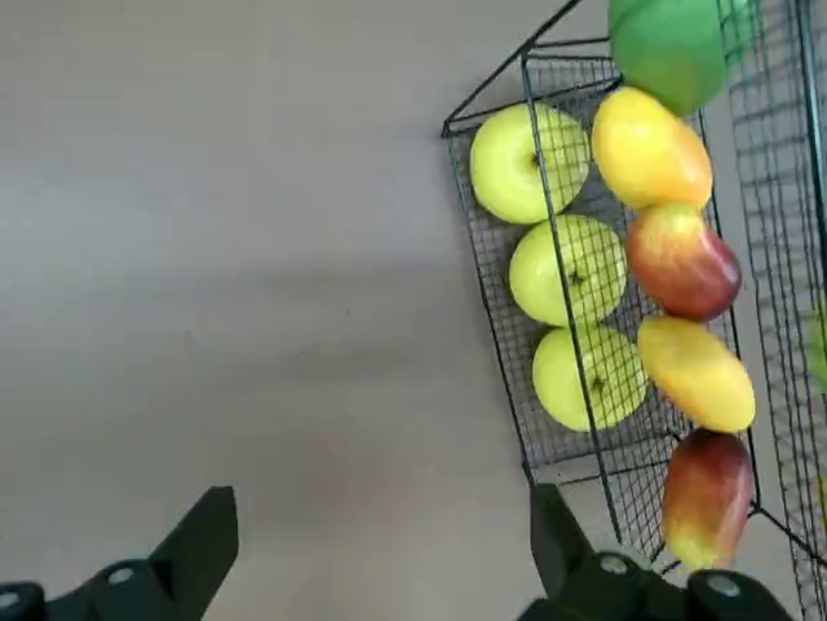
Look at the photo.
shift to point the jaws at the green apple at pixel 507,180 (cm; count right and up as positive): [8.9, 13.8]
the green apple at pixel 507,180 axial distance ahead of gripper (cm): 30.9
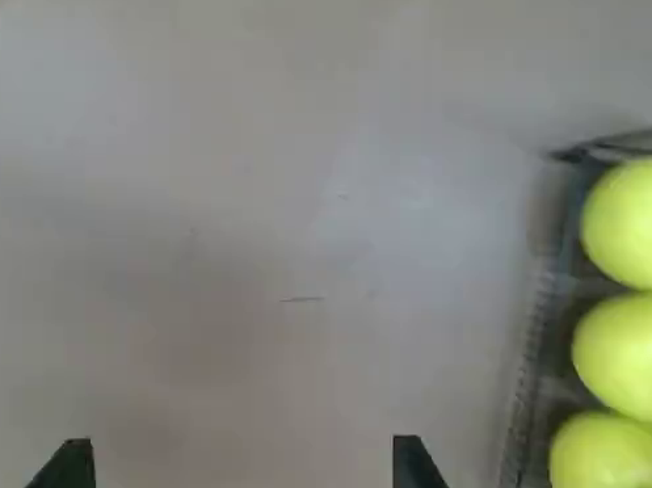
shift to point the jaws at the green apple at pixel 636,226 (cm; count right and up as positive): [28.5, 5.5]
the green apple at pixel 636,226 axial distance ahead of gripper (cm): 24.1
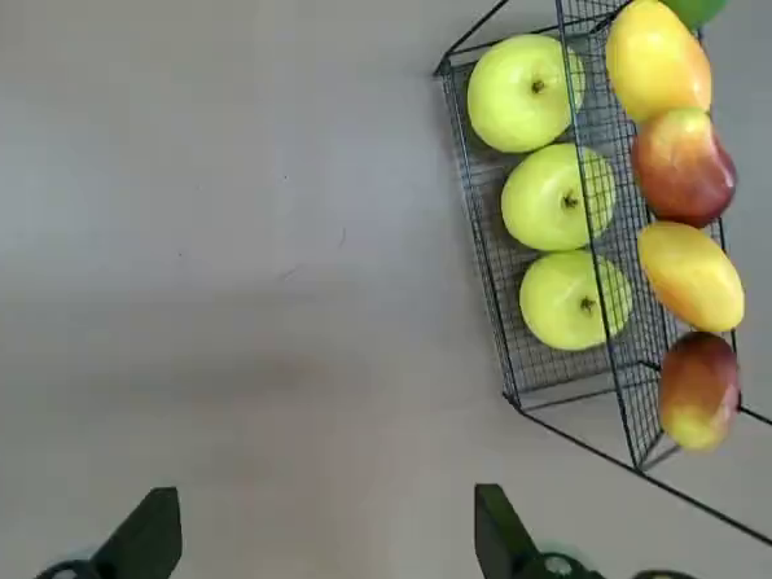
shift to point the jaws at the green apple at pixel 517,91 (cm; use signs: + is right and up): [15.6, 22.5]
the green apple at pixel 517,91 axial distance ahead of gripper (cm): 34.2
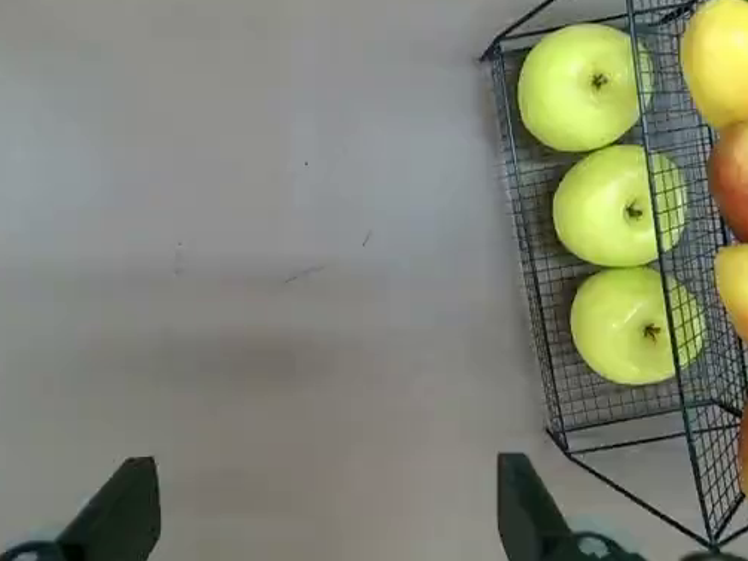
shift to point the jaws at the green apple at pixel 579,101 (cm; count right and up as positive): [18.5, 14.5]
the green apple at pixel 579,101 axial distance ahead of gripper (cm): 34.0
